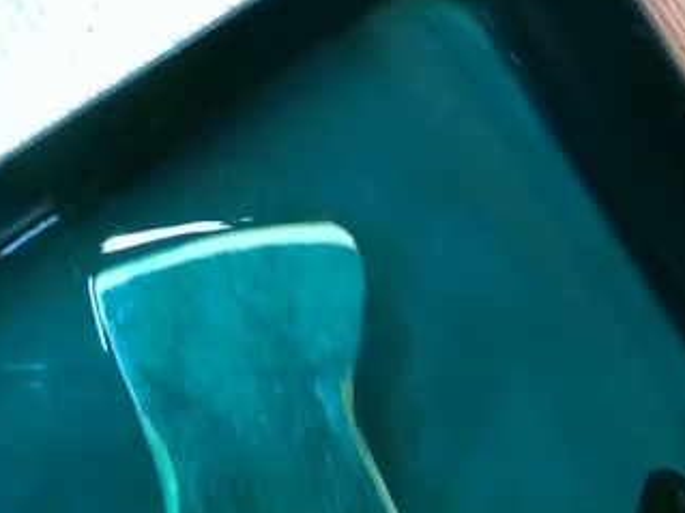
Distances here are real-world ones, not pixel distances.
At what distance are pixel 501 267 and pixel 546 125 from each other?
39mm

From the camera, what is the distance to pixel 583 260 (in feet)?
0.609

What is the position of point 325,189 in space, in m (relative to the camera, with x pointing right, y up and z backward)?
(-0.005, 0.016, -0.171)

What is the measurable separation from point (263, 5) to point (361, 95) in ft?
0.148

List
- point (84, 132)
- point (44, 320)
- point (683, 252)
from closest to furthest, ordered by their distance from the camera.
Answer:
point (84, 132), point (44, 320), point (683, 252)

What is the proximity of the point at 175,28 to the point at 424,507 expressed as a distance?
0.132 m

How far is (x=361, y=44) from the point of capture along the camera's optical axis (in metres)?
0.175

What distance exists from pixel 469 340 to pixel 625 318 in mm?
44

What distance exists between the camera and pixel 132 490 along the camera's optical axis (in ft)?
0.514

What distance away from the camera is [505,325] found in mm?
180

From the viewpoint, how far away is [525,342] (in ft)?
0.594

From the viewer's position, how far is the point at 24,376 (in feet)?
0.498

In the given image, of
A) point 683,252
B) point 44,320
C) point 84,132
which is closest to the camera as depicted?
point 84,132

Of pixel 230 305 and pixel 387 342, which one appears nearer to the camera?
pixel 230 305

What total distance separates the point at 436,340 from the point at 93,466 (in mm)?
87

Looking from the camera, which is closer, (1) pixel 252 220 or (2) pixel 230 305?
(2) pixel 230 305

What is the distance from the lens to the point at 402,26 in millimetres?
178

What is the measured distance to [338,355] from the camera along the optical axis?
0.464 ft

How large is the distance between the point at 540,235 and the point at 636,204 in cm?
2.4

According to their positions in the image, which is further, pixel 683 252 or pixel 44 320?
pixel 683 252

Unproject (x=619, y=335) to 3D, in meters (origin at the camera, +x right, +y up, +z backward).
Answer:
(0.072, -0.021, -0.187)

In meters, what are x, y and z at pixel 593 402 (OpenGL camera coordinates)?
(0.065, -0.038, -0.185)

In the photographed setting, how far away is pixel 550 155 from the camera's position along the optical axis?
0.606 feet
